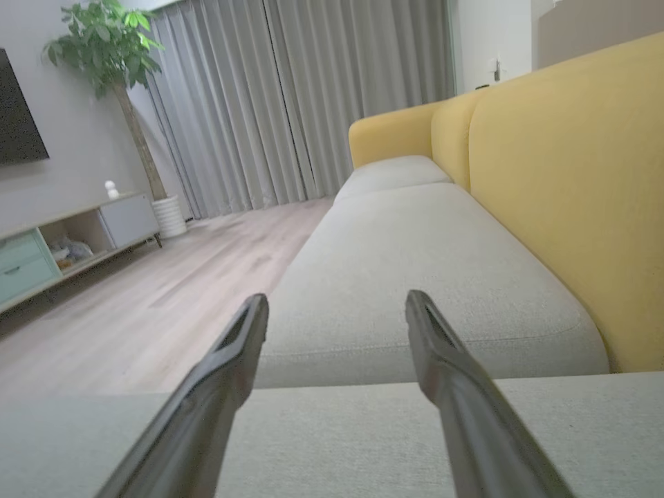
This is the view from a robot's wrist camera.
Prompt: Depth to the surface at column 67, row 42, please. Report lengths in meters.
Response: roughly 2.569 meters

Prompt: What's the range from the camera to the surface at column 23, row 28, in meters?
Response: roughly 2.335 meters

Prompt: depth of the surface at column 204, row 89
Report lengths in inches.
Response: roughly 138.0 inches

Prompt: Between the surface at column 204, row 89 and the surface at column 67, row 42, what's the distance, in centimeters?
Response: roughly 116.7 centimeters

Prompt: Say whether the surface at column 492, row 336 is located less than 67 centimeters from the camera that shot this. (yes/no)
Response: yes

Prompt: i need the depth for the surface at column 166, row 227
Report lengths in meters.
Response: roughly 3.151 meters

